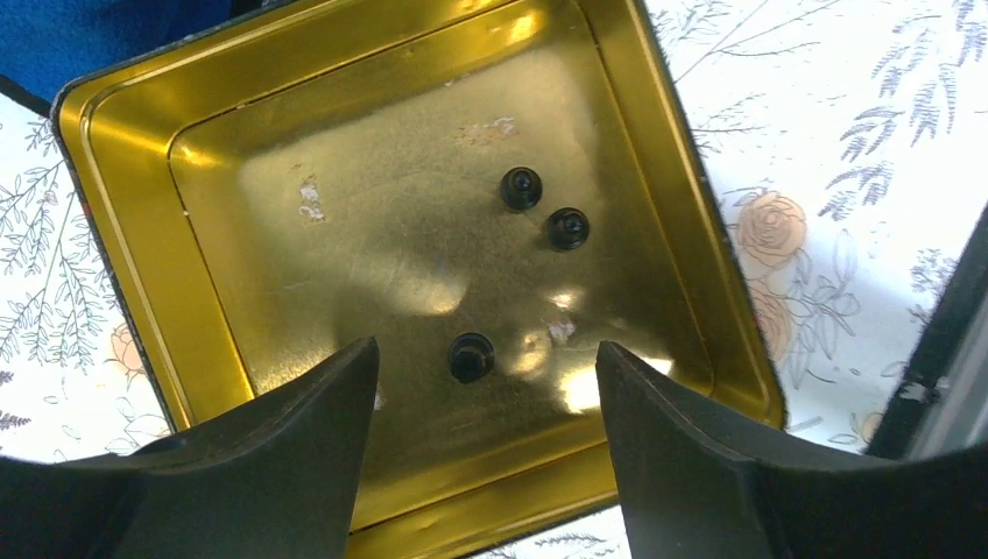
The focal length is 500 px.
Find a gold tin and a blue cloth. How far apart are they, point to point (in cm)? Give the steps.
Gold tin: pixel (293, 151), depth ~ 19.0 cm
Blue cloth: pixel (66, 37), depth ~ 15.8 cm
Gap across the image ~ 6.5 cm
Depth gap = 19.0 - 15.8 = 3.2 cm
Distance = sqrt(gap across the image**2 + depth gap**2) = sqrt(6.5**2 + 3.2**2) = 7.2 cm
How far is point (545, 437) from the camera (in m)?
0.19
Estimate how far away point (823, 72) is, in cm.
18.9
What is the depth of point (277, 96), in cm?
18.9
